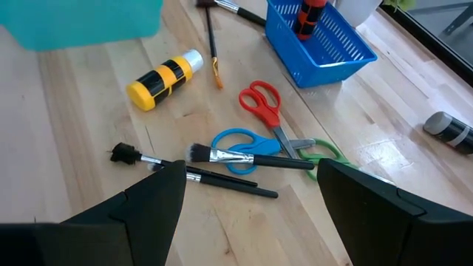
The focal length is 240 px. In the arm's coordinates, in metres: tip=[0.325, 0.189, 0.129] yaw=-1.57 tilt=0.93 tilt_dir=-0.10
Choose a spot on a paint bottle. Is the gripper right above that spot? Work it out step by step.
Paint bottle: at (155, 86)
Going straight down, the gripper lands at: (227, 231)
Gap right in the image ≈ -0.087 m
Gap up in the image ≈ 0.142 m
Image right, in the arm's axes = (cos(yaw), sin(yaw)) = (cos(-1.57), sin(-1.57)) = (0.001, -1.000)
Image up, in the arm's axes = (-sin(yaw), cos(yaw)) = (1.000, 0.001)
Move = gap right × image right + gap up × image up = -0.087 × (0.001, -1.000) + 0.142 × (1.000, 0.001) = (0.142, 0.087) m
Goal = tip + move = (0.325, 0.189) + (0.142, 0.087) = (0.467, 0.276) m
Length of the move = √(0.142² + 0.087²) = 0.167 m
Lined up (within 0.02 m)? 0.167 ≥ 0.02, so no
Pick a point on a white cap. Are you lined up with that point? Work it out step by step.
White cap: at (193, 56)
Going straight down, the gripper lands at: (227, 231)
Gap right in the image ≈ -0.051 m
Gap up in the image ≈ 0.200 m
Image right, in the arm's axes = (cos(yaw), sin(yaw)) = (cos(-1.57), sin(-1.57)) = (0.001, -1.000)
Image up, in the arm's axes = (-sin(yaw), cos(yaw)) = (1.000, 0.001)
Move = gap right × image right + gap up × image up = -0.051 × (0.001, -1.000) + 0.200 × (1.000, 0.001) = (0.200, 0.051) m
Goal = tip + move = (0.325, 0.189) + (0.200, 0.051) = (0.525, 0.240) m
Length of the move = √(0.200² + 0.051²) = 0.206 m
Lined up (within 0.02 m)? 0.206 ≥ 0.02, so no
